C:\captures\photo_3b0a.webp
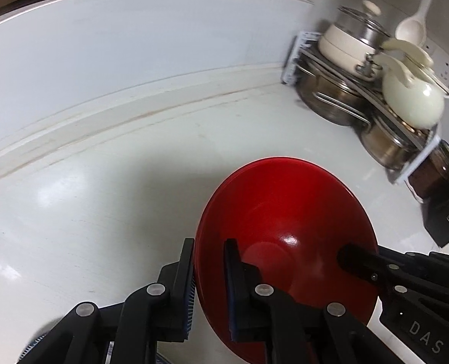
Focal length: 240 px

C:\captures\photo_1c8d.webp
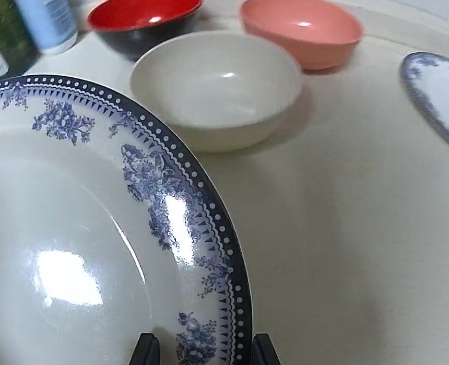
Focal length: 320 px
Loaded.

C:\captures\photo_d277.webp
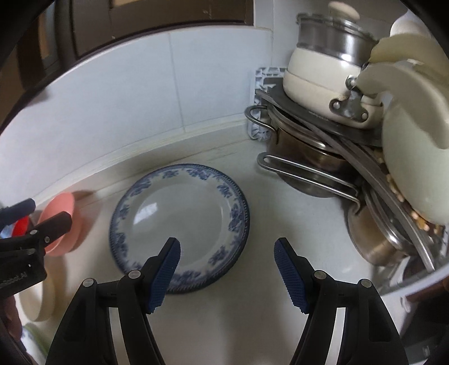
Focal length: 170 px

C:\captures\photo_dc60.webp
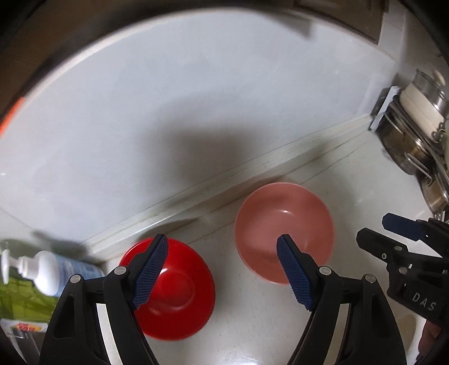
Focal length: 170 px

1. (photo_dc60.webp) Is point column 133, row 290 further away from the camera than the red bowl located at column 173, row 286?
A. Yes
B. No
B.
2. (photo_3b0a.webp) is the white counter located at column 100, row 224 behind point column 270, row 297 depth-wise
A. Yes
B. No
A.
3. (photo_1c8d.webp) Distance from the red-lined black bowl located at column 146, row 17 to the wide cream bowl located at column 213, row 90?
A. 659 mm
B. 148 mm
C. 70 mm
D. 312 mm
B.
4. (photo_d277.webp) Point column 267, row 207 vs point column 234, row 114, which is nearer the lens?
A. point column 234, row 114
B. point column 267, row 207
B.
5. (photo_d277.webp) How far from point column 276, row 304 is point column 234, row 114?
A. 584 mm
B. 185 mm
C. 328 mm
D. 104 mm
C.
